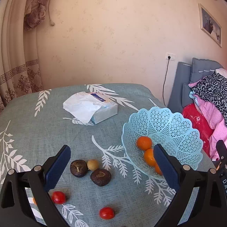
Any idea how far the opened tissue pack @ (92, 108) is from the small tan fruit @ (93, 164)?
approximately 158 mm
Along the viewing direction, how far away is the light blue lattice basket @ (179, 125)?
approximately 280 mm
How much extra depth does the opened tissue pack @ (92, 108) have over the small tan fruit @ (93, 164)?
approximately 101 mm
